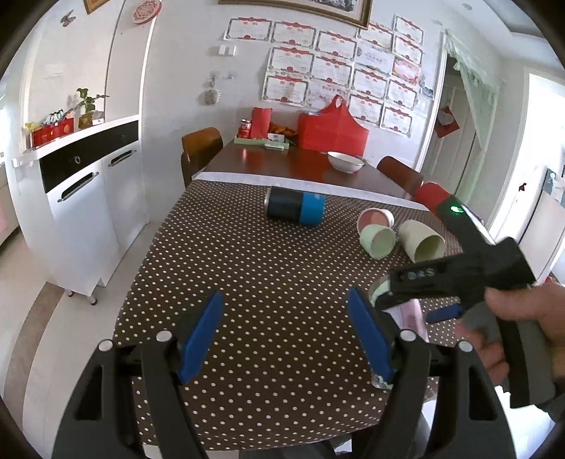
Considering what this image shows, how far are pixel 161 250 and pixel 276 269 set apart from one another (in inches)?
7.45

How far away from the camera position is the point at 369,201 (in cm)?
64.9

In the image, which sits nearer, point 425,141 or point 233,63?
point 233,63

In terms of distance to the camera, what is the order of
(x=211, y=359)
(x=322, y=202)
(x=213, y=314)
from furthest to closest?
(x=322, y=202), (x=211, y=359), (x=213, y=314)

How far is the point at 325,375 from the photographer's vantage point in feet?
0.66

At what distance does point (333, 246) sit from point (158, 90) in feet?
5.03

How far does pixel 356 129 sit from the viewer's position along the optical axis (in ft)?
3.79

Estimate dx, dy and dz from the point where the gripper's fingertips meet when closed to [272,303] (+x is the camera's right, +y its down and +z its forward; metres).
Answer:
(-0.015, 0.054, 0.146)

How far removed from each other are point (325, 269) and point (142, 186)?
1616 mm

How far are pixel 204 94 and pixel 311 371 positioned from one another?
59.77 inches

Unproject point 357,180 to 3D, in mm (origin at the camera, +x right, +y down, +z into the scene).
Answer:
(303, -232, 842)

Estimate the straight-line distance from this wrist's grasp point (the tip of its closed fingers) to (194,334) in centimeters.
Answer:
6.6

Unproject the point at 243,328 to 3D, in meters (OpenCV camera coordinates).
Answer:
(-0.048, 0.109, 0.238)

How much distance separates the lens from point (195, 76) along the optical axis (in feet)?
3.42

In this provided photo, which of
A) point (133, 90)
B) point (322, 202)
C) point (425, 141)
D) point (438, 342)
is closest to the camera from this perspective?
point (438, 342)

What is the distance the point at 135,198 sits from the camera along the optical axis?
1303 mm

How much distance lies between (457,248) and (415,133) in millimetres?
1320

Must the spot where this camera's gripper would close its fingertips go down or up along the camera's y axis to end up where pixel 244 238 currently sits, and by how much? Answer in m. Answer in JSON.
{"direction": "up", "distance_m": 0.031}

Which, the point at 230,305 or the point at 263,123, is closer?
the point at 230,305

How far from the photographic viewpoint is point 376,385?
19.0 cm

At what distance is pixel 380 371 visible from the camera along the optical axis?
0.07 m

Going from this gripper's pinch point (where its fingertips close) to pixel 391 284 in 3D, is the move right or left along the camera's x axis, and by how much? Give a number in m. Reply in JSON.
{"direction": "right", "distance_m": 0.095}

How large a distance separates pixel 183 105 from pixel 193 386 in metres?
1.53

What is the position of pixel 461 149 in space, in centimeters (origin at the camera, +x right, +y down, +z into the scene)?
(199.8, -98.2, 169.1)

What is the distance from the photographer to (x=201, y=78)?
106.0cm

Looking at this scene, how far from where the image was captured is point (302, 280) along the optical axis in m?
0.33
